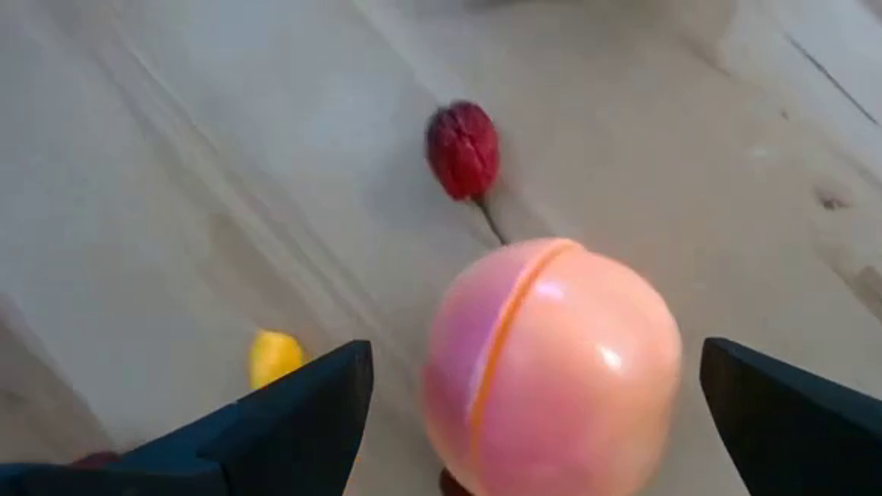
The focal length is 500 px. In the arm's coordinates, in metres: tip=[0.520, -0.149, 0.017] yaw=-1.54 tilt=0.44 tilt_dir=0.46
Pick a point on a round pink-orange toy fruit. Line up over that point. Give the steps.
Round pink-orange toy fruit: at (552, 367)
Where the gripper would land: (544, 361)
Gap right in the picture ≈ 0.004 m
Gap up in the picture ≈ 0.003 m
Picture right, in the arm's axes = (cos(yaw), sin(yaw)) = (cos(-1.54), sin(-1.54)) = (0.031, -1.000)
Picture up, in the arm's axes = (-sin(yaw), cos(yaw)) = (1.000, 0.031)
Move = gap right × picture right + gap up × picture up = 0.004 × (0.031, -1.000) + 0.003 × (1.000, 0.031) = (0.003, -0.004) m
New position = tip + move = (0.520, -0.149) + (0.003, -0.004) = (0.523, -0.153) m
Length of the move = √(0.003² + (-0.004)²) = 0.005 m
Lined up to begin with (within 0.02 m)? 0.005 < 0.02, so yes
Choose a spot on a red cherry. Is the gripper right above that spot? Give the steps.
Red cherry: at (461, 131)
Where the gripper would land: (544, 361)
Gap right in the picture ≈ -0.018 m
Gap up in the picture ≈ 0.051 m
Picture right, in the arm's axes = (cos(yaw), sin(yaw)) = (cos(-1.54), sin(-1.54)) = (0.031, -1.000)
Picture up, in the arm's axes = (-sin(yaw), cos(yaw)) = (1.000, 0.031)
Move = gap right × picture right + gap up × picture up = -0.018 × (0.031, -1.000) + 0.051 × (1.000, 0.031) = (0.050, 0.020) m
New position = tip + move = (0.520, -0.149) + (0.050, 0.020) = (0.570, -0.129) m
Length of the move = √(0.050² + 0.020²) = 0.054 m
Lined up (within 0.02 m)? 0.054 ≥ 0.02, so no
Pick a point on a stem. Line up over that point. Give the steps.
Stem: at (481, 204)
Where the gripper would land: (544, 361)
Gap right in the picture ≈ -0.017 m
Gap up in the picture ≈ 0.037 m
Picture right, in the arm's axes = (cos(yaw), sin(yaw)) = (cos(-1.54), sin(-1.54)) = (0.031, -1.000)
Picture up, in the arm's axes = (-sin(yaw), cos(yaw)) = (1.000, 0.031)
Move = gap right × picture right + gap up × picture up = -0.017 × (0.031, -1.000) + 0.037 × (1.000, 0.031) = (0.036, 0.018) m
New position = tip + move = (0.520, -0.149) + (0.036, 0.018) = (0.556, -0.131) m
Length of the move = √(0.036² + 0.018²) = 0.040 m
Lined up to begin with (within 0.02 m)? 0.040 ≥ 0.02, so no
